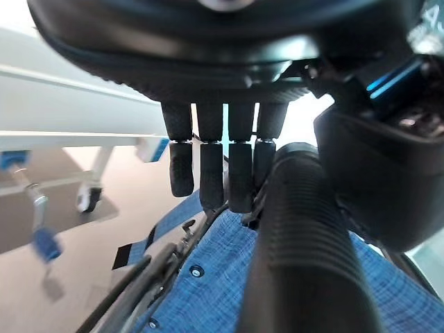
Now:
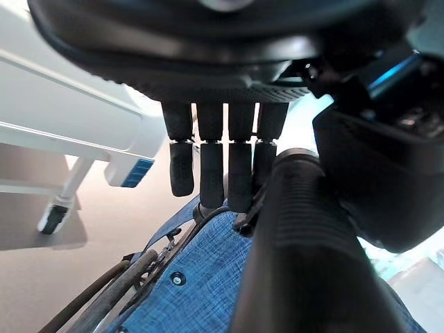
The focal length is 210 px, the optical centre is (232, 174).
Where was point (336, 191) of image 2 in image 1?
on the gripper
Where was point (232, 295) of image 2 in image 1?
hidden
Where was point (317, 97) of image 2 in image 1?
on the gripper
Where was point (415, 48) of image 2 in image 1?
on the gripper
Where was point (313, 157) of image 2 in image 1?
on the gripper
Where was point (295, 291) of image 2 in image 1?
on the gripper
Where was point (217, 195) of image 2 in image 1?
on the gripper
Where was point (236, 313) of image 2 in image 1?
on the gripper
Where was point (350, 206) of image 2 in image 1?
on the gripper
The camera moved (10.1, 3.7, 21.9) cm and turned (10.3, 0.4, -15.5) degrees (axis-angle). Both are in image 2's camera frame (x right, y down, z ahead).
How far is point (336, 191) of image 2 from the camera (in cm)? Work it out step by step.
Same point in image 1: it moves with the camera, so can't triangulate
Depth by eye: about 7.2 cm
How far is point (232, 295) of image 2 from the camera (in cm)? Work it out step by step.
Same point in image 1: hidden, so can't triangulate
Depth by eye: about 16.3 cm
